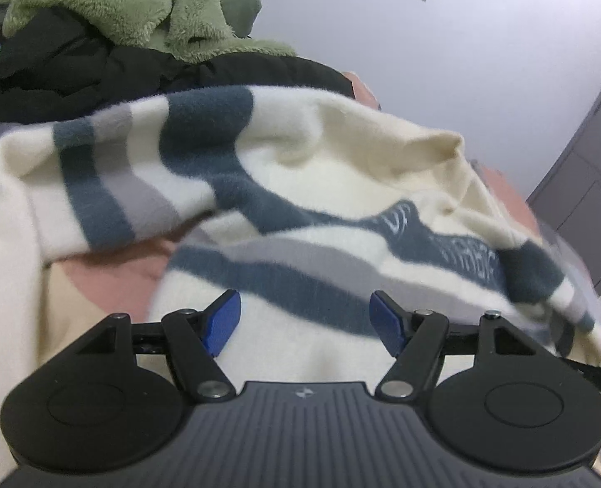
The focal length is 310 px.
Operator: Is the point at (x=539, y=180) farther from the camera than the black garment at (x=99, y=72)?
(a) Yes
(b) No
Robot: (a)
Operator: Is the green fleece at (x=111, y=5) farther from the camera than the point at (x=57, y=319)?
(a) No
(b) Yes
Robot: (b)
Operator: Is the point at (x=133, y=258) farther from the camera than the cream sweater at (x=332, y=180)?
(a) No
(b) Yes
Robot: (a)
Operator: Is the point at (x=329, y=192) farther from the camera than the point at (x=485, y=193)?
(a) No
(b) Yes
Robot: (a)
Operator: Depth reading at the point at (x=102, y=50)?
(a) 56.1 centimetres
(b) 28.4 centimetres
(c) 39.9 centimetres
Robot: (b)
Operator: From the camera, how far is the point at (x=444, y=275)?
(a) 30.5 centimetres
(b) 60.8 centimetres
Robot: (a)
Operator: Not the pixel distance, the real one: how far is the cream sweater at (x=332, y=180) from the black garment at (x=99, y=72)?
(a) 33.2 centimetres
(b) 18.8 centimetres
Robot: (a)
